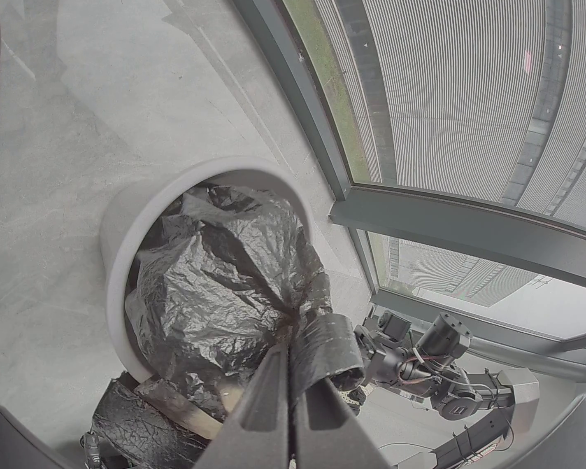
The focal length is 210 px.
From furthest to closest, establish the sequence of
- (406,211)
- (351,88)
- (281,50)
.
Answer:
(406,211), (351,88), (281,50)

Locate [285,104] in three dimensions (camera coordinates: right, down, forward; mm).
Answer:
(-17, -308, 456)

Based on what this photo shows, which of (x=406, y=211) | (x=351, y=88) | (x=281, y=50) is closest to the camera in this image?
(x=281, y=50)

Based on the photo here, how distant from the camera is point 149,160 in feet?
0.91

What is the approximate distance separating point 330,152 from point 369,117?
14.8cm

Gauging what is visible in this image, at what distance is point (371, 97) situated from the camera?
460mm

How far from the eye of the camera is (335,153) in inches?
24.34

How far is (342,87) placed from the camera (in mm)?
465

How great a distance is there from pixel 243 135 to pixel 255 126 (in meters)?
0.04

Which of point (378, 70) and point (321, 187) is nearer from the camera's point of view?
point (378, 70)

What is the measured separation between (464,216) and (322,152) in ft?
1.56

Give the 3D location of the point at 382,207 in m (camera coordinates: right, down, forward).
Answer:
(0.296, -0.089, 0.671)

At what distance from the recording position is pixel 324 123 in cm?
53.5

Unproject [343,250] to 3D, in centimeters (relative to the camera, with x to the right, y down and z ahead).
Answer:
(23.4, 7.2, 96.6)

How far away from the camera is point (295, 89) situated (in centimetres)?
42.8

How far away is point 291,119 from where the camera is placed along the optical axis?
0.49m

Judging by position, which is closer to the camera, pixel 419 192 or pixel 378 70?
pixel 378 70

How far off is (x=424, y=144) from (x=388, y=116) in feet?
0.42

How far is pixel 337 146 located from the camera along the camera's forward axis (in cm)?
61.6

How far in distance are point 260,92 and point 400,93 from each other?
12.75 inches

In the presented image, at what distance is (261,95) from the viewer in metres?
0.40

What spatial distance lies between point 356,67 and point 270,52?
199mm

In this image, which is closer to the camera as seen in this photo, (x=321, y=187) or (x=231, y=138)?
(x=231, y=138)
